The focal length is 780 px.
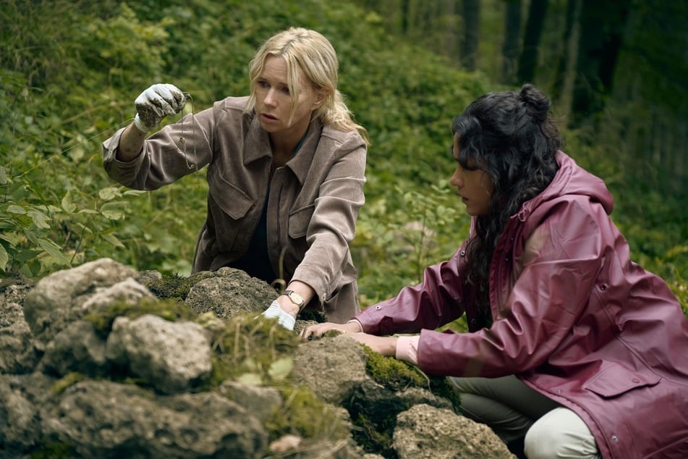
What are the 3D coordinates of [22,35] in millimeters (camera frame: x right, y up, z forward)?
(-2330, 1406, 5660)

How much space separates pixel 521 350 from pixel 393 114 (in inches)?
261

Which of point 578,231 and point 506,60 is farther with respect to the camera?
point 506,60

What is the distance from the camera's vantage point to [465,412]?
308 cm

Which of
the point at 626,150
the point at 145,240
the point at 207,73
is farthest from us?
the point at 626,150

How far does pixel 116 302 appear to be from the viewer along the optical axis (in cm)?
211

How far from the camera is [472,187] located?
2.79 meters

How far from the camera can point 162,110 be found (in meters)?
2.96

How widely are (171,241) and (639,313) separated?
3055 millimetres

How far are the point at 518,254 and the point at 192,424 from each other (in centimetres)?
130

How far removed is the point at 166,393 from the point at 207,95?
5.64m

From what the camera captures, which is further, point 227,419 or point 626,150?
point 626,150

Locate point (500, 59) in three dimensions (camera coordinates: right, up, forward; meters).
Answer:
(2.54, 2.75, 12.64)

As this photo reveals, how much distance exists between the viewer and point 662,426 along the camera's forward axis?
98.9 inches

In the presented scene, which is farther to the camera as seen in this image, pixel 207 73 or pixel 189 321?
pixel 207 73

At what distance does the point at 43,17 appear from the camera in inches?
232

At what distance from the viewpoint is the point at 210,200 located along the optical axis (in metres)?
3.62

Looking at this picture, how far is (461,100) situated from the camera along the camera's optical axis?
32.1 ft

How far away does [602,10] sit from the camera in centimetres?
1082

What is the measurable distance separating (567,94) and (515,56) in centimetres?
105

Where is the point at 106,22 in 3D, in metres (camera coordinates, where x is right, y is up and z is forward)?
(-2.06, 1.79, 6.78)

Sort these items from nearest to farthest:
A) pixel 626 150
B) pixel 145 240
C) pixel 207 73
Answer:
pixel 145 240 → pixel 207 73 → pixel 626 150

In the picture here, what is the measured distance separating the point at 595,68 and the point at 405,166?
4.80 meters
